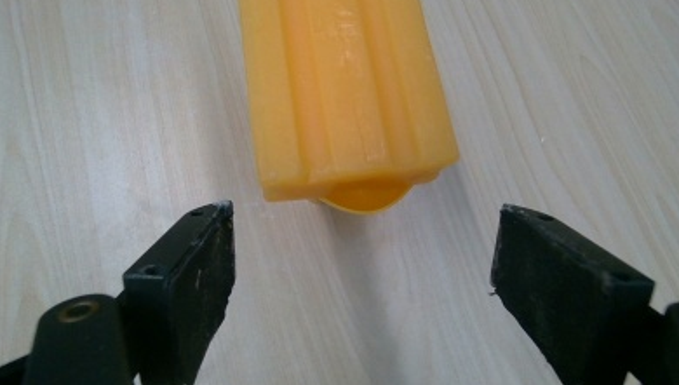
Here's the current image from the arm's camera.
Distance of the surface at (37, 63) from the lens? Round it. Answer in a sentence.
In camera coordinates, the surface at (37, 63) has a depth of 22 centimeters.
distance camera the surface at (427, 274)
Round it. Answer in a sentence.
The camera is separated from the surface at (427, 274) by 21 centimeters.
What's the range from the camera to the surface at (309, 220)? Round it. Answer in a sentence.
The estimated depth of the surface at (309, 220) from the camera is 21 centimeters.
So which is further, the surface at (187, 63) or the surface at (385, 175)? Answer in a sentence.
Checking the surface at (187, 63) against the surface at (385, 175), the farther from the camera turns out to be the surface at (187, 63).
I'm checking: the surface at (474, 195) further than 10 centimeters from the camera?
yes
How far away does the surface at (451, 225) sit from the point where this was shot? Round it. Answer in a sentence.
The estimated depth of the surface at (451, 225) from the camera is 22 centimeters.
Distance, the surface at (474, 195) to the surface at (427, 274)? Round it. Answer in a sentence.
Taking depth into account, the surface at (474, 195) and the surface at (427, 274) are 5 centimeters apart.
